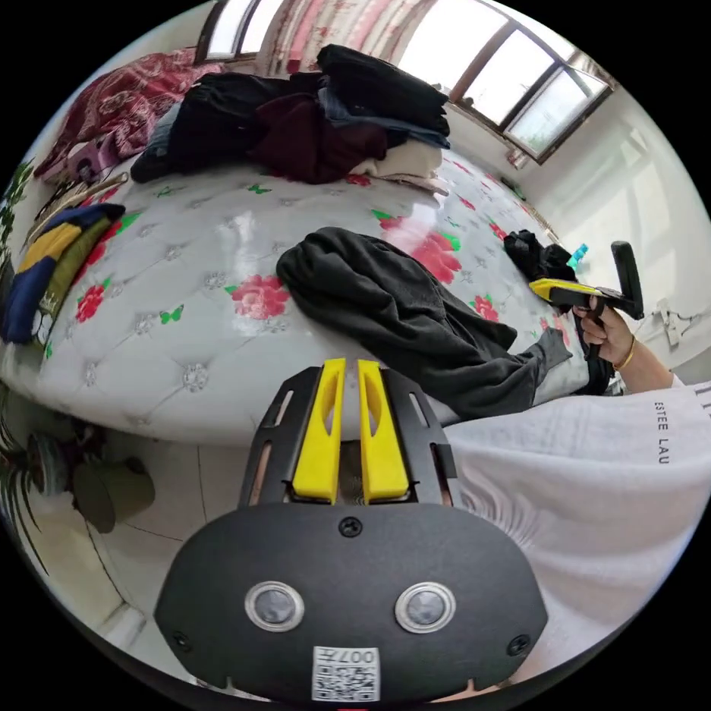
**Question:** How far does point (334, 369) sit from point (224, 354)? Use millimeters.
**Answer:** Approx. 187 mm

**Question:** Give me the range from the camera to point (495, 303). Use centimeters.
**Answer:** Approx. 42.6 cm

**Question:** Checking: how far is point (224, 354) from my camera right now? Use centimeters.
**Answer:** Approx. 22.9 cm

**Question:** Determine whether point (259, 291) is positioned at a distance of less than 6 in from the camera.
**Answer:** No

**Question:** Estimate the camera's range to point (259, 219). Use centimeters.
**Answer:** Approx. 32.3 cm

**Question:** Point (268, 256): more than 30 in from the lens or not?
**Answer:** No

